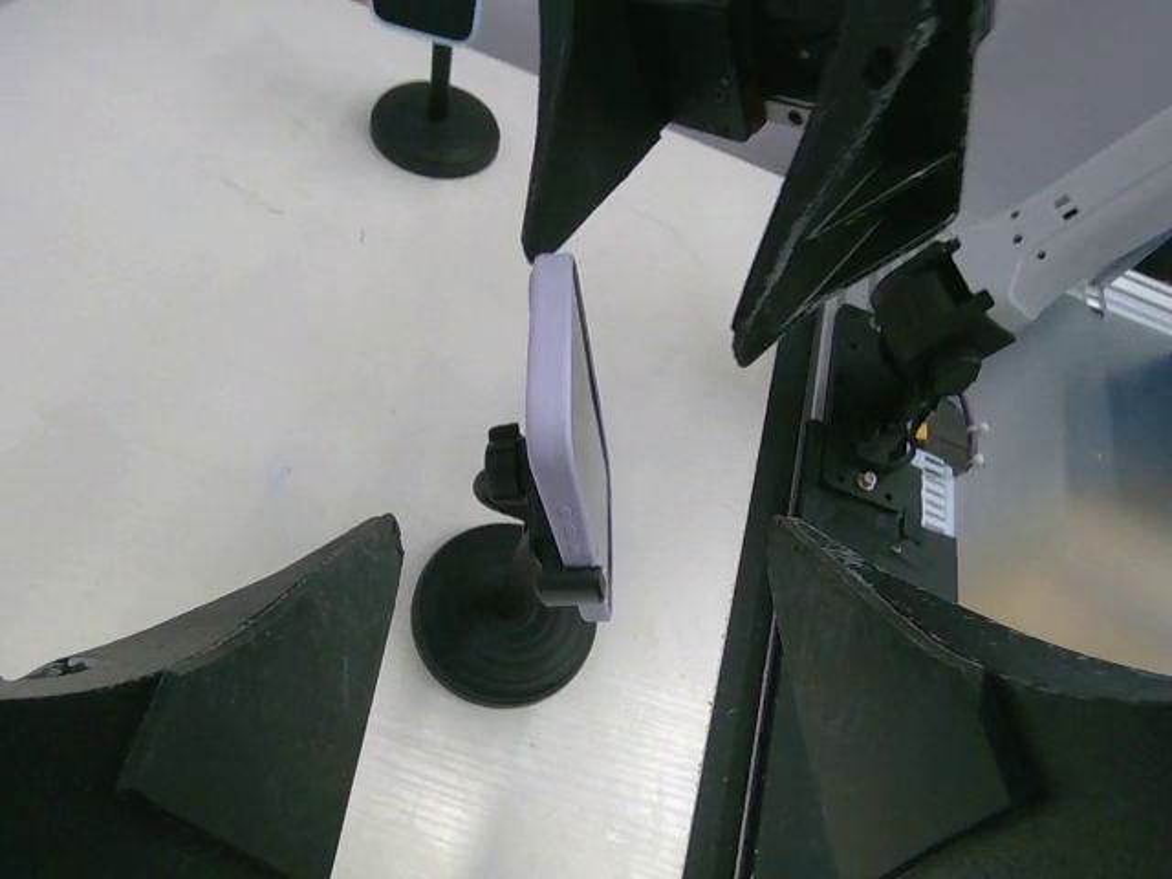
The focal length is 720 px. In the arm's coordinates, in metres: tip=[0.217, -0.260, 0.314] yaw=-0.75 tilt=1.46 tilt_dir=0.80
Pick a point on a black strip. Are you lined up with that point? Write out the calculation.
Black strip: pixel (726, 795)
Where the gripper would land if lowered vertically: (452, 764)
Error right in the image ≈ 0.162 m
Error up in the image ≈ -0.010 m
Image right, in the arm's axes = (cos(yaw), sin(yaw)) = (cos(-0.75), sin(-0.75)) = (0.732, -0.682)
Image up, in the arm's axes = (-sin(yaw), cos(yaw)) = (0.682, 0.732)
Move = error right * image right + error up * image up = 0.162 * (0.732, -0.682) + (-0.010) * (0.682, 0.732) = (0.112, -0.118) m
New position = tip + move = (0.217, -0.260) + (0.112, -0.118) = (0.329, -0.378) m
Length of the move = sqrt(0.112^2 + (-0.118)^2) = 0.163 m
Lined up (within 0.02 m)? 0.163 >= 0.02, so no
